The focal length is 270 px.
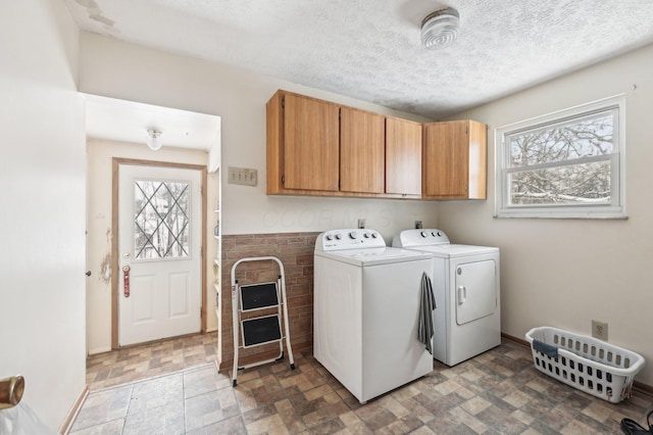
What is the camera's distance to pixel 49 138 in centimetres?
141

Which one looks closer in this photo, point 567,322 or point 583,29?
point 583,29

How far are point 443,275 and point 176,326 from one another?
2954 mm

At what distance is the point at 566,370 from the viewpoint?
208 cm

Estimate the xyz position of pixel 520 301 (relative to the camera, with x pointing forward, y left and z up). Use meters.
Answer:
(2.78, -2.00, -0.87)

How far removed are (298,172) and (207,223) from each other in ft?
5.34

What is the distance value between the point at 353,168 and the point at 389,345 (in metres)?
1.50

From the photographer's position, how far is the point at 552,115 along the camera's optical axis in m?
2.53

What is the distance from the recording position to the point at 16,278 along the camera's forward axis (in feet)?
3.67

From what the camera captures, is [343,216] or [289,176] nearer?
[289,176]

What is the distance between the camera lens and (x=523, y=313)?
2.75 meters

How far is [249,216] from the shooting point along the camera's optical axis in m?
2.41

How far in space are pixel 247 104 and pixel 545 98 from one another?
9.17 feet

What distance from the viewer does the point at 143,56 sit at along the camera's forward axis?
2.03m

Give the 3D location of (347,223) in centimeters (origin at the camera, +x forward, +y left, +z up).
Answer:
(292, -23, -6)

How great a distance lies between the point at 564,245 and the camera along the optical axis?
2.45m

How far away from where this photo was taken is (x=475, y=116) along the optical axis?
126 inches

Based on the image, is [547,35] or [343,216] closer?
[547,35]

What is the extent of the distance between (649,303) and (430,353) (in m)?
1.64

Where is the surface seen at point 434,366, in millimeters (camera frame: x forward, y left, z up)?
(2387, -952, -1313)

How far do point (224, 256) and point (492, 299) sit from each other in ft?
8.46
